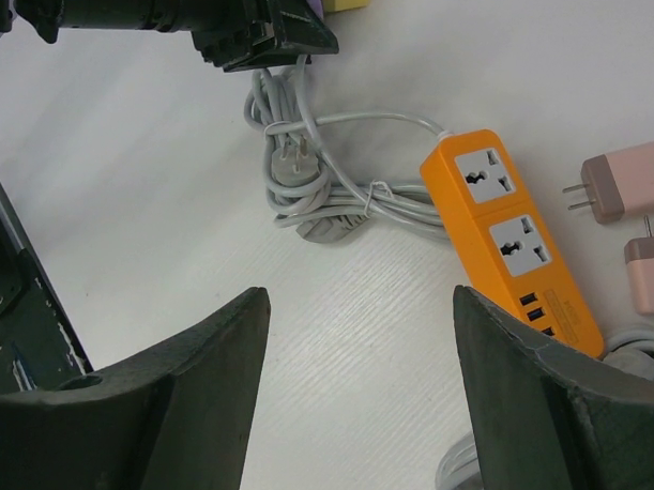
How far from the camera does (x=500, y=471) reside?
96 millimetres

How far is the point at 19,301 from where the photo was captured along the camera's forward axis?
535mm

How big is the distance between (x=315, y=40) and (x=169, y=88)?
0.216 metres

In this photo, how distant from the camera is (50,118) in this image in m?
0.594

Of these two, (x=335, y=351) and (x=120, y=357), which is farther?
(x=120, y=357)

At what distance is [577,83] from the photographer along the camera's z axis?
12.79 inches

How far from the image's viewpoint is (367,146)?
1.281 feet

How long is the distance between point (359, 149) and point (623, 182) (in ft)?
0.663

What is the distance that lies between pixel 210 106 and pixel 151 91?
0.092 m

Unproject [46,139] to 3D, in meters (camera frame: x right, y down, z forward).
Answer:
(-0.340, -0.129, 0.588)

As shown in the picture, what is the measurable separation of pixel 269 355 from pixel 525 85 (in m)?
0.296

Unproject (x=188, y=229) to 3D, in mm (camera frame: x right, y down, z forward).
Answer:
(-131, -15, 455)

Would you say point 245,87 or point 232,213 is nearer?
point 232,213

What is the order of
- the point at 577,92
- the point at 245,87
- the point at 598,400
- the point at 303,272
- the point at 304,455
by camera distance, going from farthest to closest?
the point at 245,87 > the point at 303,272 > the point at 304,455 > the point at 577,92 > the point at 598,400

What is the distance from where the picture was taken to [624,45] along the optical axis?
0.316 metres

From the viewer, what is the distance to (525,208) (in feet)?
0.927

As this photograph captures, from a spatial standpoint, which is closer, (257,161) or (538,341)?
(538,341)

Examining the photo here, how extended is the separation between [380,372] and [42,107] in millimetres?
548

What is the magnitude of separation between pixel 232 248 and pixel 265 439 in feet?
0.541

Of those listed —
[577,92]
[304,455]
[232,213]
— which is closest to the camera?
[577,92]

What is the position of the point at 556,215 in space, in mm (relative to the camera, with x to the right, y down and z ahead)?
(161, -21, 312)

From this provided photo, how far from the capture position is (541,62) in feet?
1.117

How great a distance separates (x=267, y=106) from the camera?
421 millimetres
